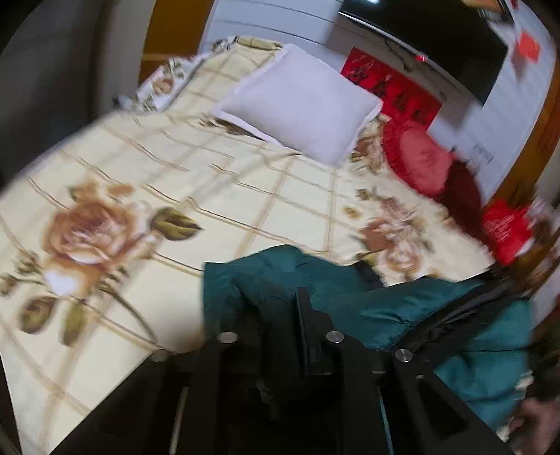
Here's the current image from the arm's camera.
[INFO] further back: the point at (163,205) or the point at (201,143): point at (201,143)
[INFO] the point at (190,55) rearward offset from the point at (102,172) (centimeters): 44.8
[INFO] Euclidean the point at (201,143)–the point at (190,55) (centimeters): 69.8
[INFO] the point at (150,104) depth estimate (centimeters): 54.6
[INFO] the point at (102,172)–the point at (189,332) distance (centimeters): 29.7
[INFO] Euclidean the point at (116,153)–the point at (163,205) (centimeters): 17.5
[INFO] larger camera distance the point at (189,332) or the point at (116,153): point at (116,153)
